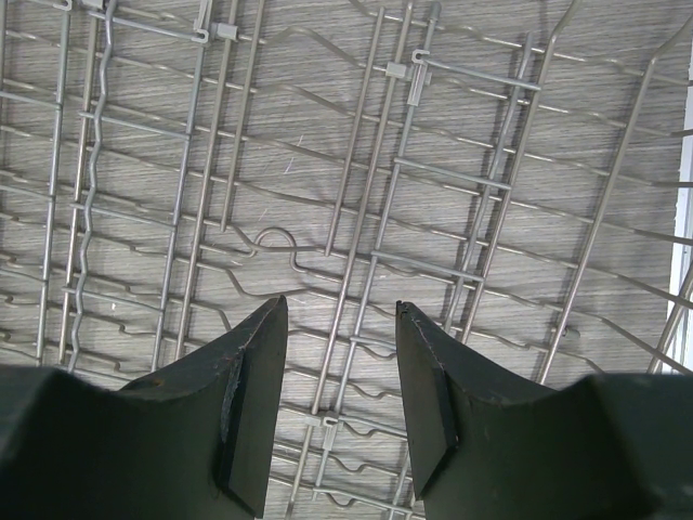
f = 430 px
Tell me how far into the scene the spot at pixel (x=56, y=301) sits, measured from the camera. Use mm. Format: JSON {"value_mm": 295}
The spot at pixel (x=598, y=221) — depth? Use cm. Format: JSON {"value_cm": 25.6}
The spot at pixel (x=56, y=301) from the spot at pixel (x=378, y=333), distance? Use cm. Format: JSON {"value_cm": 22.6}
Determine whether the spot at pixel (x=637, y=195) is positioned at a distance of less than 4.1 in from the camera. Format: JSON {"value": false}
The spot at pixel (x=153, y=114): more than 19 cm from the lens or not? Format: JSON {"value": true}
